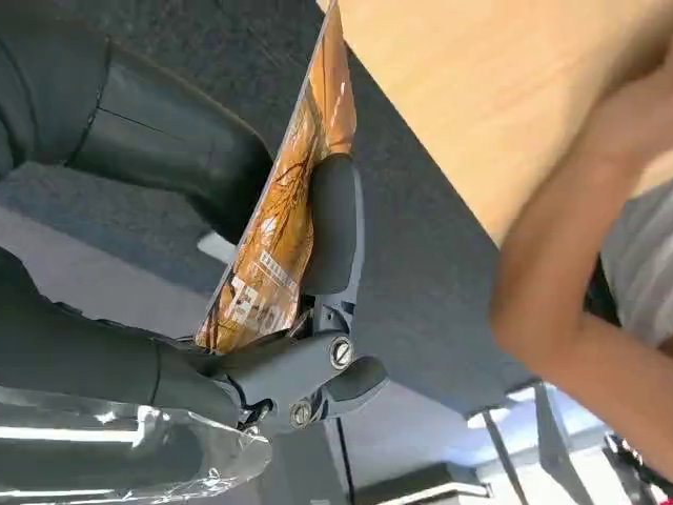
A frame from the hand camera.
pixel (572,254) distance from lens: 43 centimetres
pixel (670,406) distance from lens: 46 centimetres
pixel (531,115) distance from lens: 39 centimetres
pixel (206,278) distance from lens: 166 centimetres
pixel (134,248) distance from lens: 144 centimetres
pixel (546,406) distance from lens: 326 centimetres
